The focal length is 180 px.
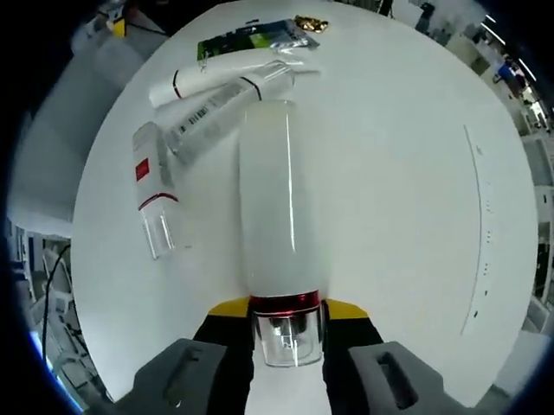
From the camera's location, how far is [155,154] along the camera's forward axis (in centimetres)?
11.3

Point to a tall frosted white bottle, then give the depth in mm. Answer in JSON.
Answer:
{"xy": [277, 199], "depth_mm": 94}

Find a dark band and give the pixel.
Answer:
[177,84]

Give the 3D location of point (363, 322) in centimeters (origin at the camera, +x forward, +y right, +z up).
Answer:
(7.3, 3.7, -5.2)

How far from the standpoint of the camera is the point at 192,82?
12.7 cm

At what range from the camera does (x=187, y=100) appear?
0.15m

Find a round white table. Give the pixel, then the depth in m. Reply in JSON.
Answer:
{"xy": [407, 173], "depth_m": 0.137}

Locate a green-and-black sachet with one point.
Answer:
[247,36]

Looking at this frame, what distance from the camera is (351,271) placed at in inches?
4.95

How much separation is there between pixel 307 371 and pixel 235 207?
0.15m

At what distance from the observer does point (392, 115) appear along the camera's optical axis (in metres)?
0.15

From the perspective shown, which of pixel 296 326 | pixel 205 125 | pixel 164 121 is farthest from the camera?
pixel 164 121

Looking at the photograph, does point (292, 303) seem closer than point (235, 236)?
Yes

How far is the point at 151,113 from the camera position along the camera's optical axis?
0.15 m

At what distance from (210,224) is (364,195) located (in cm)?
12.1

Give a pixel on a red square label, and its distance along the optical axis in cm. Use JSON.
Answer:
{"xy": [143, 169], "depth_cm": 10.6}

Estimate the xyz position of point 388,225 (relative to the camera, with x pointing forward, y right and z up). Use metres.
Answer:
(0.131, 0.080, -0.007)

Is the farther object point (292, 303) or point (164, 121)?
point (164, 121)

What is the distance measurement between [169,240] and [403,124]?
0.23 metres

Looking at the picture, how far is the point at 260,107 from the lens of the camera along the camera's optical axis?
0.10m

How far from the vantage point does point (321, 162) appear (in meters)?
0.14

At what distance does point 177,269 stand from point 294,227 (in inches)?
4.18

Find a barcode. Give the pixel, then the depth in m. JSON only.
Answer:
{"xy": [216, 104], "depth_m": 0.114}
